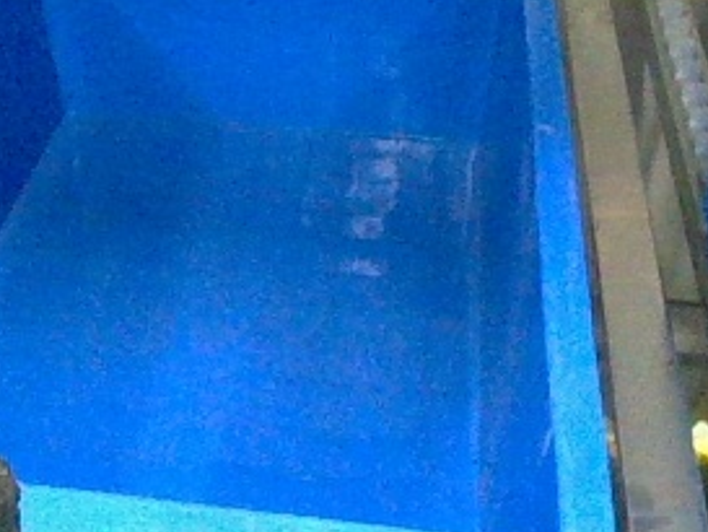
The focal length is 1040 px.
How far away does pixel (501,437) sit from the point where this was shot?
I'd say 477 millimeters.
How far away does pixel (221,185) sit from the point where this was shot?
I'd say 704 millimeters.
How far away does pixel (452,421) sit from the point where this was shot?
I'd say 549 millimeters.
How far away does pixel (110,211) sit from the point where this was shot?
I'd say 677 millimeters.
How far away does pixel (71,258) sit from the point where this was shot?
I'd say 640 millimeters.
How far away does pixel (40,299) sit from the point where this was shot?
I'd say 608 millimeters.
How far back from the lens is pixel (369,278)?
637 millimeters from the camera.
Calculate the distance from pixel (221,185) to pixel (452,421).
Best guess: 251 millimeters.
